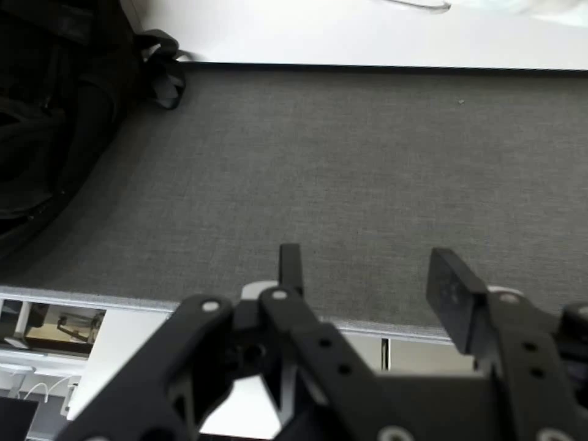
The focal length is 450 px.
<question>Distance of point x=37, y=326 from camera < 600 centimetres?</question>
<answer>Yes.</answer>
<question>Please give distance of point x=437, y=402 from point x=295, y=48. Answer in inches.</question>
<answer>It's about 26.3 inches.</answer>
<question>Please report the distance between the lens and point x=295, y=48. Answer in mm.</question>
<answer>Somewhere near 685 millimetres.</answer>
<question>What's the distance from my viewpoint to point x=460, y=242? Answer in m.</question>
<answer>It's roughly 0.542 metres from the lens.</answer>
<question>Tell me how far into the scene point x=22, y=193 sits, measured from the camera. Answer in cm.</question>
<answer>The camera is 48.1 centimetres from point x=22, y=193.</answer>
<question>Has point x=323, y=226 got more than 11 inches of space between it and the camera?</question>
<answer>Yes.</answer>
